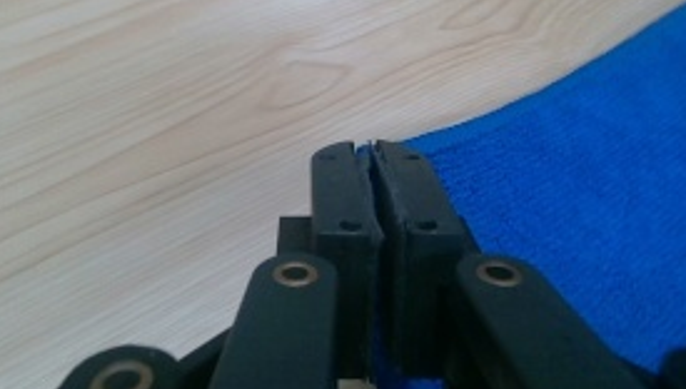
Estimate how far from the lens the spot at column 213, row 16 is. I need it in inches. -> 6.9in
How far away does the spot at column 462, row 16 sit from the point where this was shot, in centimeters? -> 18.8cm
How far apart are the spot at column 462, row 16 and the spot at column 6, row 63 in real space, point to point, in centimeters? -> 15.0cm
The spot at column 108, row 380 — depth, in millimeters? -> 57mm
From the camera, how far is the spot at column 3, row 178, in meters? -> 0.141m
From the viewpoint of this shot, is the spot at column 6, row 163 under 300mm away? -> yes
